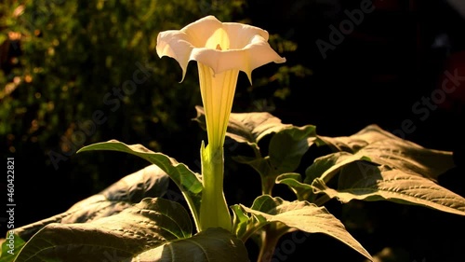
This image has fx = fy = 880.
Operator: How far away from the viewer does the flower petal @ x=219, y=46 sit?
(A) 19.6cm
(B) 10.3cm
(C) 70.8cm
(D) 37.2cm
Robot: (C)
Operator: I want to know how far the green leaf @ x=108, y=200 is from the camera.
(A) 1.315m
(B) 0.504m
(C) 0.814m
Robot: (C)
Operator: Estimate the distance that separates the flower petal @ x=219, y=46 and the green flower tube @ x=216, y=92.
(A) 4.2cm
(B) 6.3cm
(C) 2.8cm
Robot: (A)
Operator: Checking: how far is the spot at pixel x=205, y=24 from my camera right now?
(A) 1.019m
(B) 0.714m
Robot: (B)
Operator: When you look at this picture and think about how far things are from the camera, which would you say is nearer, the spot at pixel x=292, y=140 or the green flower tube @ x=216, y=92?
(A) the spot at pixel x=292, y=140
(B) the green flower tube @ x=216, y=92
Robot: (B)
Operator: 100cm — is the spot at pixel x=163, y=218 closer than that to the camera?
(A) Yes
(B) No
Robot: (A)
